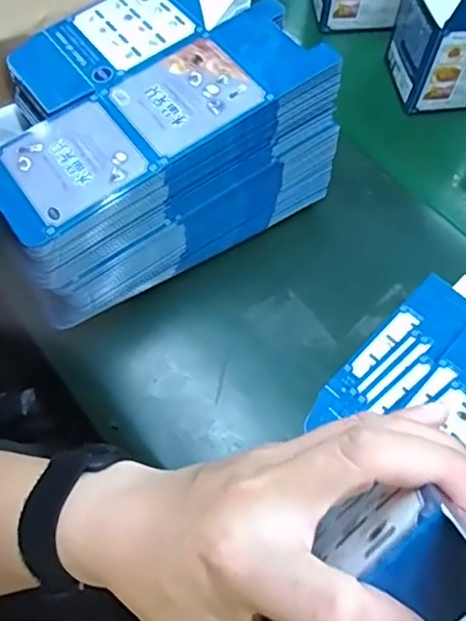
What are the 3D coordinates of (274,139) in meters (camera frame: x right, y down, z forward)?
(0.029, -0.120, 0.394)

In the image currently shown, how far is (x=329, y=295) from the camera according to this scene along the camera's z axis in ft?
1.455

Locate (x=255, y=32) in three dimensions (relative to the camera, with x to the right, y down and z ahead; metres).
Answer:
(0.015, -0.192, 0.384)

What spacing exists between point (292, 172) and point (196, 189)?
9.3 cm

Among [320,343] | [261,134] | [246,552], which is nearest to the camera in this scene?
[246,552]

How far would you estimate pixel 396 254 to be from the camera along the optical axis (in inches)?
17.95

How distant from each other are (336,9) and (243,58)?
216 mm

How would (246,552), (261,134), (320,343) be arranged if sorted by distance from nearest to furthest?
(246,552) < (261,134) < (320,343)

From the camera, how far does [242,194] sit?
0.414 m

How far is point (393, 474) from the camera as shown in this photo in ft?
0.567

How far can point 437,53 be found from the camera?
18.01 inches

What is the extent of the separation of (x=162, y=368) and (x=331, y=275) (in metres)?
0.151

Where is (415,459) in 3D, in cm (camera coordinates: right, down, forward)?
(5.5, 4.5, 17.4)

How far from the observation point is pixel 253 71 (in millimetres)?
372

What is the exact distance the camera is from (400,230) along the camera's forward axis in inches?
18.29

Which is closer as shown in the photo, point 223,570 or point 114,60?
point 223,570

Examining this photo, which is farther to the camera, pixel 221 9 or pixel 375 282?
pixel 375 282

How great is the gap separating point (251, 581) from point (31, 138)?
11.91 inches

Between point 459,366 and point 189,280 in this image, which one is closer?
point 459,366

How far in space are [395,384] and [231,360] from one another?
117 millimetres

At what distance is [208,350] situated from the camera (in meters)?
0.427

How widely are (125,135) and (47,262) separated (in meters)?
0.094

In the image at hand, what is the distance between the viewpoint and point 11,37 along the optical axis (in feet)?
1.312
